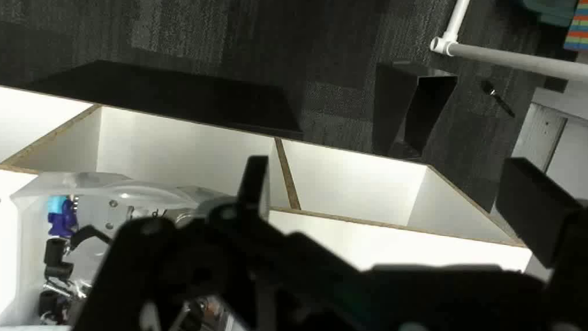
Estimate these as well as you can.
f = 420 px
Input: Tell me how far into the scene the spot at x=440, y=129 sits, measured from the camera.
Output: 1273 mm
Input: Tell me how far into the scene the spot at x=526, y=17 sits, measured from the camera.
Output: 1181 mm
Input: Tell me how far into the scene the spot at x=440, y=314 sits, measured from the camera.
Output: 79 mm
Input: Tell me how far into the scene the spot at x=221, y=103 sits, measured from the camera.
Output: 884 mm
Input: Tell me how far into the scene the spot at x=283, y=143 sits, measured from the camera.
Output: 709 mm
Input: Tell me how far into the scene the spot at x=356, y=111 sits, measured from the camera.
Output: 1208 mm
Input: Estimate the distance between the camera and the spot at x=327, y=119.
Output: 1205 mm
